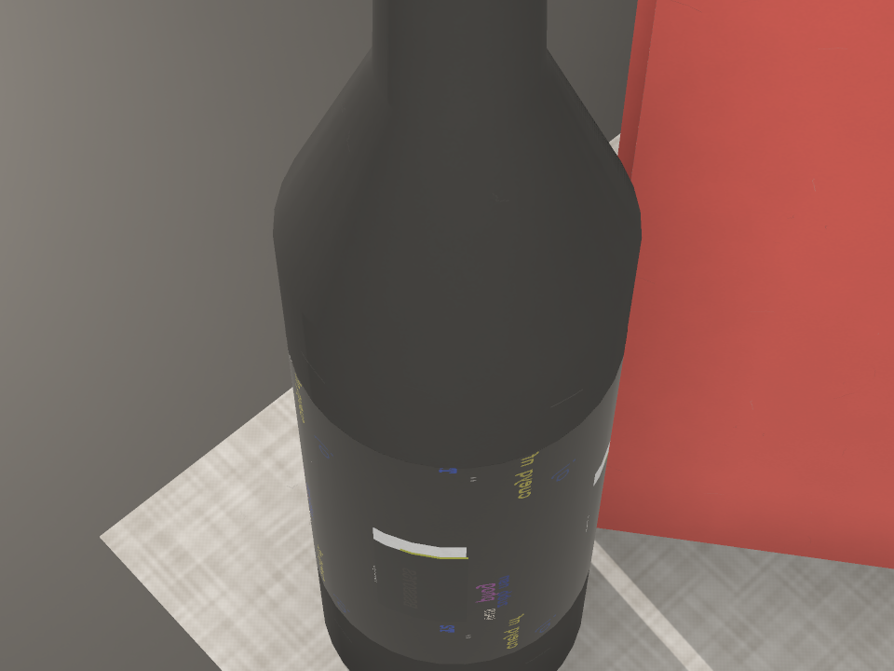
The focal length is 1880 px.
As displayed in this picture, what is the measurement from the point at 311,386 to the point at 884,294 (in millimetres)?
135

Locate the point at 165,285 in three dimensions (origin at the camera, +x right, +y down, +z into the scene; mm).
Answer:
(-90, -16, 602)

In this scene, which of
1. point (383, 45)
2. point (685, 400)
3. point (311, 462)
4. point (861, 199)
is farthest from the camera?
point (685, 400)

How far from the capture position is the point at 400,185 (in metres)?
0.346

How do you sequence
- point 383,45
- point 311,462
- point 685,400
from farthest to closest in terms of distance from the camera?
point 685,400 → point 311,462 → point 383,45

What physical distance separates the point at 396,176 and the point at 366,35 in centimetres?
32.1

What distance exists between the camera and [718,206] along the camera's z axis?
0.415m

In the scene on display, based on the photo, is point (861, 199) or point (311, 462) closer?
point (861, 199)

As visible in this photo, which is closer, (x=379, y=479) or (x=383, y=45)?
(x=383, y=45)

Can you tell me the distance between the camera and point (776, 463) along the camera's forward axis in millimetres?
508

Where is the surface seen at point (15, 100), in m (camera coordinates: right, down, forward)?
(-0.147, -0.080, 0.642)

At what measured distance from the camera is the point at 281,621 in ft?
1.777

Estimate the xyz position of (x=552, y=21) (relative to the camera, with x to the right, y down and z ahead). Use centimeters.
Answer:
(3.7, -11.0, 66.1)

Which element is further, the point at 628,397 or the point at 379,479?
the point at 628,397

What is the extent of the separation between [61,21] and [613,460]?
27.0 centimetres

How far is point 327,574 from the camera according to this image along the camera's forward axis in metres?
0.491

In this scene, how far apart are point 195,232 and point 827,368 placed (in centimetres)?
23.4

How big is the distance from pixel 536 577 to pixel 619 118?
225 millimetres

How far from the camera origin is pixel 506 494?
0.413m

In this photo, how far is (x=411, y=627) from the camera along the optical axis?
0.476m

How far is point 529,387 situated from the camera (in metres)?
0.376

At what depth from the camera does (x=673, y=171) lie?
407 millimetres

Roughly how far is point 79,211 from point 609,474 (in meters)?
0.205
